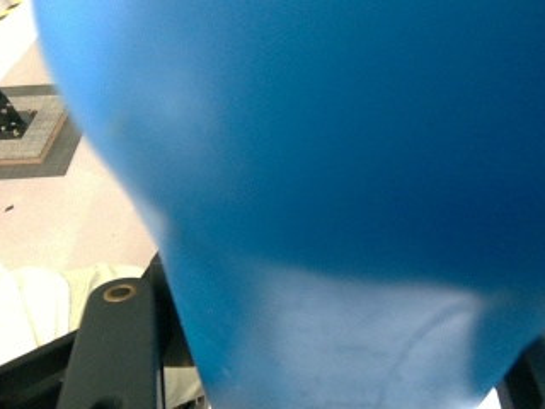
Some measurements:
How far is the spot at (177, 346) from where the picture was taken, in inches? 3.3
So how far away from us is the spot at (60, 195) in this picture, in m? 1.436
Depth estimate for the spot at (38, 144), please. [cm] 165.5
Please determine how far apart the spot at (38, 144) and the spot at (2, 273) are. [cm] 153.3
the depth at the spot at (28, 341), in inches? 13.4
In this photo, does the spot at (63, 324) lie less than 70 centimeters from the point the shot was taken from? Yes.
